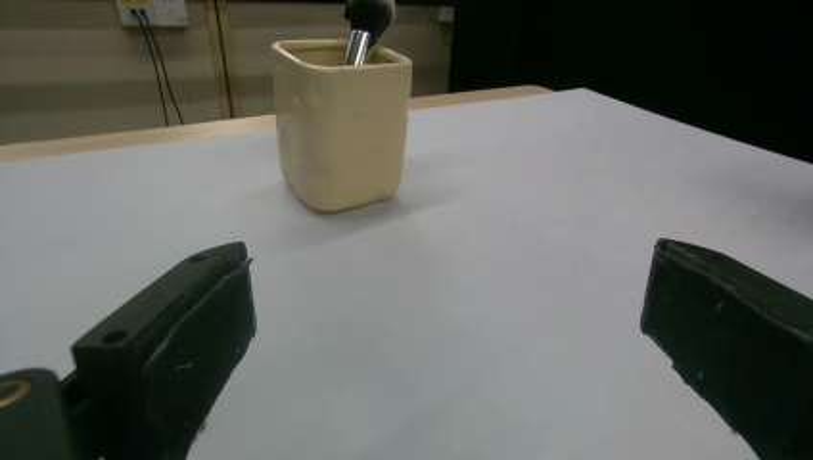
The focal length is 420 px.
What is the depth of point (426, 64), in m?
1.84
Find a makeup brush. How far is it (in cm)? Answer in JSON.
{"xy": [374, 22], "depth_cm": 30.8}
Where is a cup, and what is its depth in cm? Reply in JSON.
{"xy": [340, 100], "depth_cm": 26.4}
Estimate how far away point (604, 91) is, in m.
1.21
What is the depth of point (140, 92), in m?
1.24
